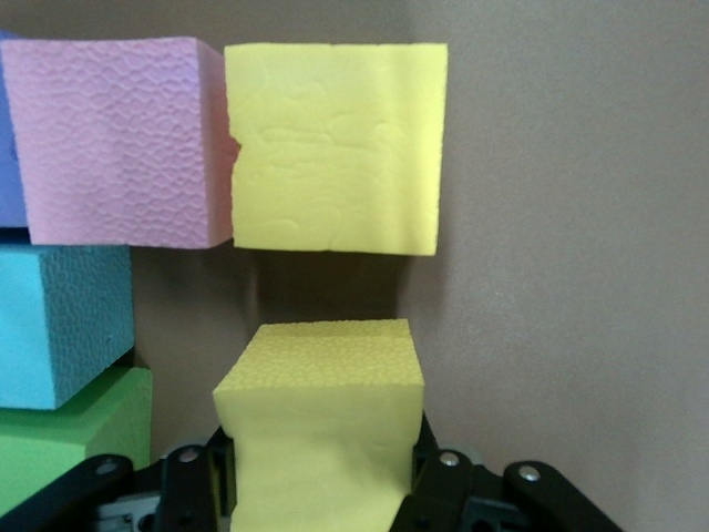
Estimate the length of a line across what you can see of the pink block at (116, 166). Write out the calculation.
Actual size ≈ 5.8 cm
Endpoints: (115, 244), (120, 40)
Apparent size = sqrt((120 - 115)^2 + (244 - 40)^2) = 204 px
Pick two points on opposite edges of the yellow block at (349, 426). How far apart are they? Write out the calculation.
Actual size ≈ 5.6 cm
Endpoints: (222, 426), (420, 426)
Apparent size = 420 - 222 = 198 px
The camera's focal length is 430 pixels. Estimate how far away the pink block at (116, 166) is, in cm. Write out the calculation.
Depth = focal length * actual size / apparent size = 430 * 5.8 / 204 = 12.2 cm
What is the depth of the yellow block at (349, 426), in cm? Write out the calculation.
Depth = focal length * actual size / apparent size = 430 * 5.6 / 198 = 12.2 cm
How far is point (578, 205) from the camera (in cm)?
17.4
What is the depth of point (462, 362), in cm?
19.4
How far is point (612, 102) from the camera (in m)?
0.165
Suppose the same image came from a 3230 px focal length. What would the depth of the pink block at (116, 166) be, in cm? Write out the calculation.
Depth = focal length * actual size / apparent size = 3230 * 5.8 / 204 = 91.8 cm
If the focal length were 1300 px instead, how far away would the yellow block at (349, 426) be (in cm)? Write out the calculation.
Depth = focal length * actual size / apparent size = 1300 * 5.6 / 198 = 36.8 cm
